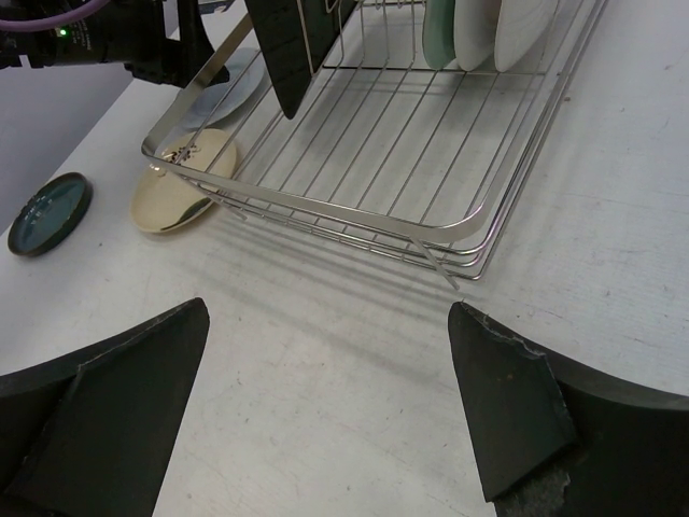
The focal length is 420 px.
<question>Along the tool's pointing axis, how far past the tip is the dish rack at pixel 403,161?
1: 0.240 metres 2: 0.492 metres</question>
<answer>1</answer>
<question>Tell me how much farther the gripper must advance to line up with the white plate at pixel 524,18.
1: 0.242 metres 2: 0.135 metres</question>
<answer>1</answer>
<question>Should the end effector go left or right so it's aligned with the white plate at pixel 524,18?
1: left 2: right</question>
<answer>2</answer>
<question>What is the lateral distance, with direction, from the gripper tips to the dish rack?
1: left: 0.059 metres 2: right: 0.059 metres</question>
<answer>2</answer>
